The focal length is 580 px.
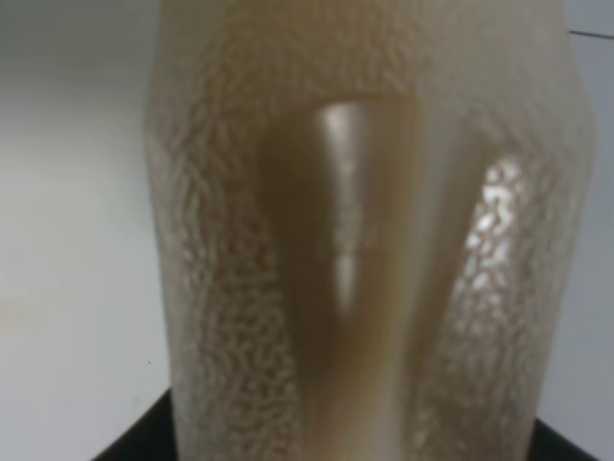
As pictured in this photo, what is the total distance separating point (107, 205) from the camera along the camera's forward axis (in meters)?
0.235

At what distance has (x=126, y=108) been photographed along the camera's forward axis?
0.227 metres

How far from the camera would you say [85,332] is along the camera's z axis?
0.249 m

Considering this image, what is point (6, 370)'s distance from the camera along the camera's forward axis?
0.229 m

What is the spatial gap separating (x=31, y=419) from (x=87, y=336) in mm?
40

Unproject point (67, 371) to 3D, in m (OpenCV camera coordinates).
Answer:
(-0.102, 0.059, 0.249)

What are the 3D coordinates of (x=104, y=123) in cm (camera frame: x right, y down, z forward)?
(-7.8, -4.1, 22.4)

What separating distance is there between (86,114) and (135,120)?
0.060ft

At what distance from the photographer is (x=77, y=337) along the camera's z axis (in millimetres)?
247

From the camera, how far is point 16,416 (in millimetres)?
239

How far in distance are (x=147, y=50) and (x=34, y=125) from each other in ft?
0.163

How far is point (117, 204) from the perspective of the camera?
0.238 m

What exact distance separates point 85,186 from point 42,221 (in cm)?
2.0

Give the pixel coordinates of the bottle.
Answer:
[369, 231]

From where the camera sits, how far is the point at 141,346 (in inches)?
10.69
